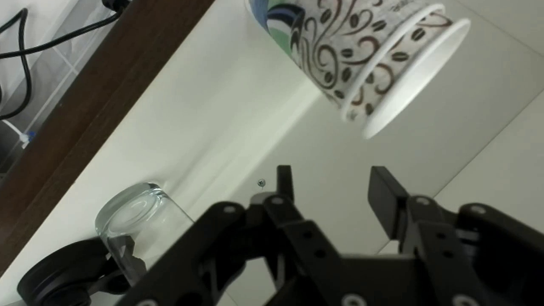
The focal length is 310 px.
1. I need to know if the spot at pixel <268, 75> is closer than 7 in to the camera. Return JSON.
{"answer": false}
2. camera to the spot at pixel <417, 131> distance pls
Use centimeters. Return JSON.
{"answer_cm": 45.0}
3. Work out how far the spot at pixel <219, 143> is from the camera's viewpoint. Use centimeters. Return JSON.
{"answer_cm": 37.8}
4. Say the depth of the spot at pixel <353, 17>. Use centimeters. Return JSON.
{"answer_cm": 17.6}
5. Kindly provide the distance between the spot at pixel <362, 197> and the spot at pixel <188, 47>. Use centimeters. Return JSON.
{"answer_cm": 34.5}
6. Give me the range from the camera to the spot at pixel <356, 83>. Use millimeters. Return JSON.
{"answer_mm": 177}
